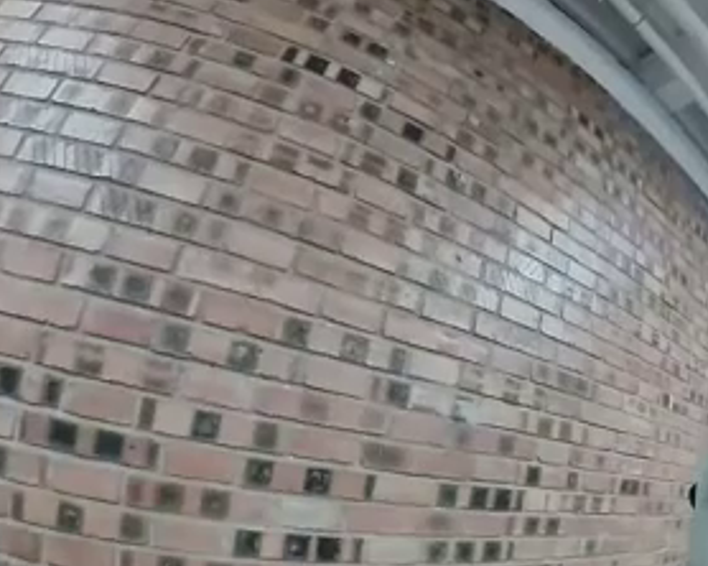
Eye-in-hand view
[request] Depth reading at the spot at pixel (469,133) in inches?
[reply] 35.5 inches
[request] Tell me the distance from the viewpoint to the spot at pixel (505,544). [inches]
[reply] 25.5 inches
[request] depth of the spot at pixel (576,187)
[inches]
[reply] 38.8 inches
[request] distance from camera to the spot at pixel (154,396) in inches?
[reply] 22.7 inches
